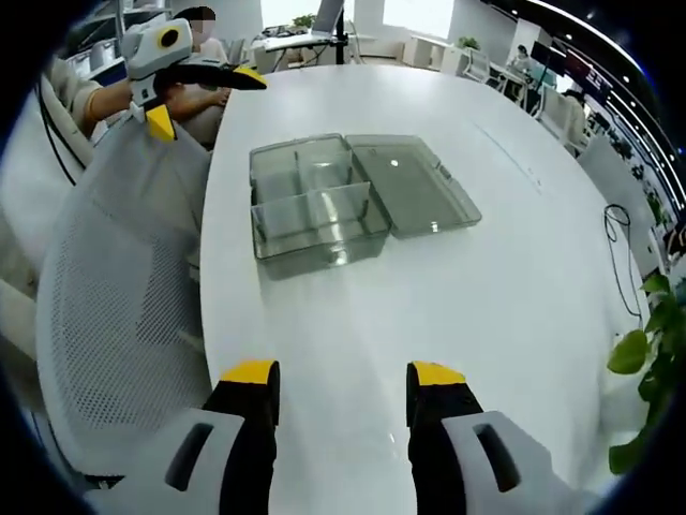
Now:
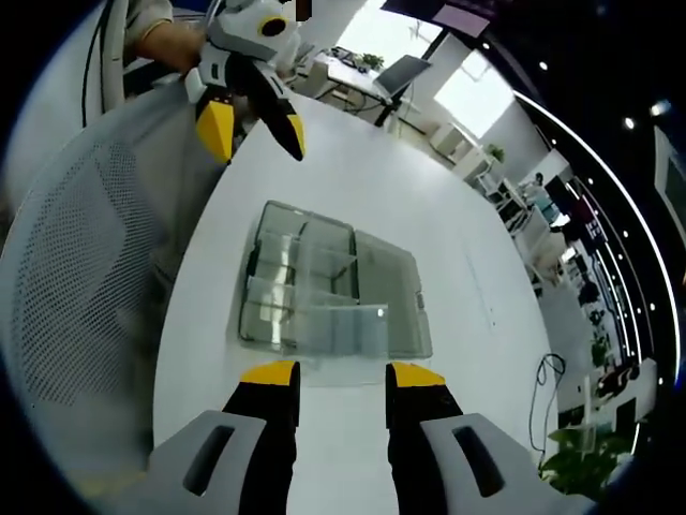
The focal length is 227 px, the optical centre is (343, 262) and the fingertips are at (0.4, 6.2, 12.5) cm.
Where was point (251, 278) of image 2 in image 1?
[254, 207]
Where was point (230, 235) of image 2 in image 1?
[236, 196]
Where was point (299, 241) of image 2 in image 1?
[297, 168]
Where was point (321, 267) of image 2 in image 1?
[327, 179]
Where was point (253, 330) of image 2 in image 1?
[271, 248]
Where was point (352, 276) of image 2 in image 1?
[359, 171]
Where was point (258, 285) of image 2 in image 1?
[264, 209]
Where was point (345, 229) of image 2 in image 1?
[334, 138]
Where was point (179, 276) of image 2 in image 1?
[202, 250]
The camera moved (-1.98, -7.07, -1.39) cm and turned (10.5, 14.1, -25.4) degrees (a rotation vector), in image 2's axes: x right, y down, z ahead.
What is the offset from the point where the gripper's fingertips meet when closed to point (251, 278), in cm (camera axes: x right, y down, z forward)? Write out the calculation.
In image 1: (254, 207)
Lens distortion: too large to triangulate
Estimated depth ≈ 18.9 cm
Right of the camera ≈ -8.2 cm
Down from the camera ≈ 1.4 cm
From the fingertips = (right, down, depth) - fingertips = (-8.2, 1.4, 18.9) - (0.4, 6.2, 12.5) = (-8.6, -4.8, 6.4) cm
If I closed now, would that point be between the fingertips? no
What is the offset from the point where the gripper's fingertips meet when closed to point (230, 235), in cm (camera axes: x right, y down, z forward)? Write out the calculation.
In image 1: (236, 196)
Lens distortion: too large to triangulate
Estimated depth ≈ 25.5 cm
Right of the camera ≈ -13.9 cm
Down from the camera ≈ -3.4 cm
From the fingertips = (right, down, depth) - fingertips = (-13.9, -3.4, 25.5) - (0.4, 6.2, 12.5) = (-14.3, -9.6, 13.0) cm
If I closed now, would that point be between the fingertips? no
